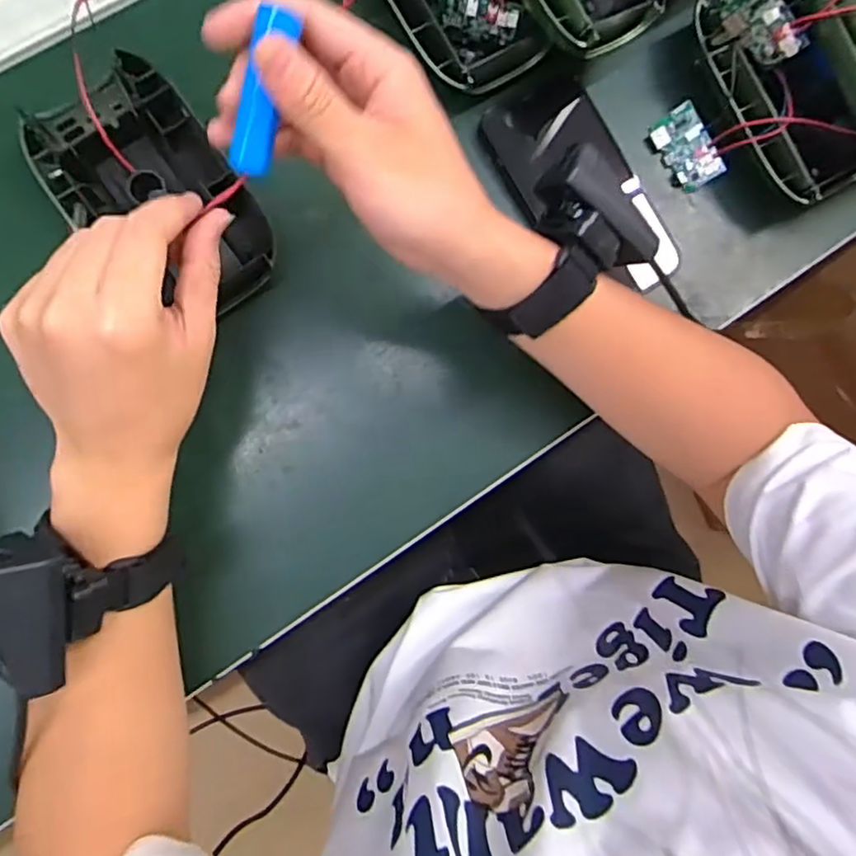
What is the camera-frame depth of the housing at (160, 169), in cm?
39.2
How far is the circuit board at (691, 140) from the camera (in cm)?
45.1
